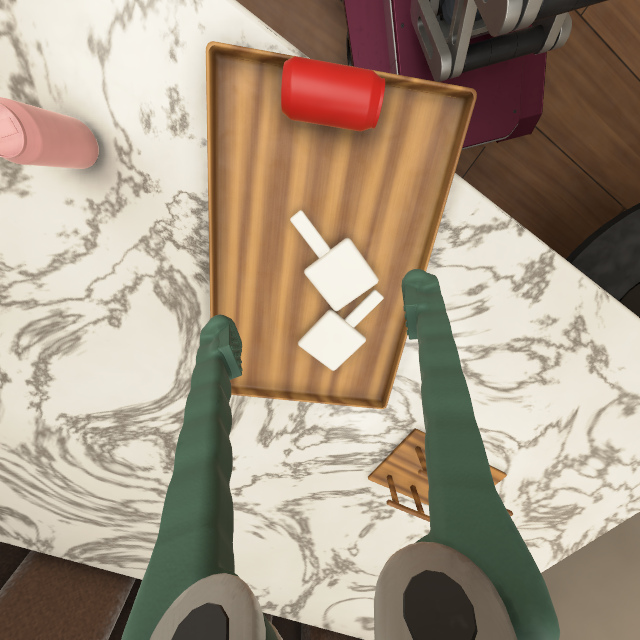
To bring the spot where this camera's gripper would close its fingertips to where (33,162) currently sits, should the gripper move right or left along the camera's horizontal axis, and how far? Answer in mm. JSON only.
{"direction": "left", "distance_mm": 321}

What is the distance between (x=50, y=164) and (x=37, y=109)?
0.06 metres

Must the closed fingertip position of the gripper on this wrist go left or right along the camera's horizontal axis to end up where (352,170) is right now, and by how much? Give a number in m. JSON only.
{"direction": "right", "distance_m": 0.048}

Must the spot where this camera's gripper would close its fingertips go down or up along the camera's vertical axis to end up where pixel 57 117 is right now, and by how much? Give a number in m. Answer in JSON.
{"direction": "up", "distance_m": 0.235}

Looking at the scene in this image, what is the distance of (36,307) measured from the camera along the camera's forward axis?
1.673 feet

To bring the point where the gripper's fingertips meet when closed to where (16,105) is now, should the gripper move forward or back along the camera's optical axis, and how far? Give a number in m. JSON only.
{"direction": "forward", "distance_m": 0.132}

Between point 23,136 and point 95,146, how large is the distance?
4.05 inches

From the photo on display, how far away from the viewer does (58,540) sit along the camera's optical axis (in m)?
0.78

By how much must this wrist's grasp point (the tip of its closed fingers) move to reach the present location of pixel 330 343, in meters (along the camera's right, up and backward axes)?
(0.020, -0.047, -0.355)

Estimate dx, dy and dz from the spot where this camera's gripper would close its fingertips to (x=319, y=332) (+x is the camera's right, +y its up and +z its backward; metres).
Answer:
(0.000, -0.027, -0.346)

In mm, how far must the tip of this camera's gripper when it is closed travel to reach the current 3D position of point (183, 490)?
117

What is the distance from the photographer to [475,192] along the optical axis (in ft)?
1.47

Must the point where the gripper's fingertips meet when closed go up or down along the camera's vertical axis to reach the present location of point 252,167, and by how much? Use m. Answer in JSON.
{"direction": "up", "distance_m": 0.214}

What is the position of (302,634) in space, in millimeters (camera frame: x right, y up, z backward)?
(-63, -1131, -1059)

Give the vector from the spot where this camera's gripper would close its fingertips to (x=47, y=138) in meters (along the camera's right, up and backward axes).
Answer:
(-0.301, 0.196, -0.153)

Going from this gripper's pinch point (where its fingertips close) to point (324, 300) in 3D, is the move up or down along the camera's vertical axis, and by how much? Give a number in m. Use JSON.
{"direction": "up", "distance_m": 0.028}

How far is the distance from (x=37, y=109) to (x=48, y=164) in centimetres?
5.5

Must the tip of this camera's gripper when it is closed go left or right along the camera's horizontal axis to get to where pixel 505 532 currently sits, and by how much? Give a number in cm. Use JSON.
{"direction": "right", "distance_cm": 3.1}

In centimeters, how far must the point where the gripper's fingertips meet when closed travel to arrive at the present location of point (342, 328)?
34.6

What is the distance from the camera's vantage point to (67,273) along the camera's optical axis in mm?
487
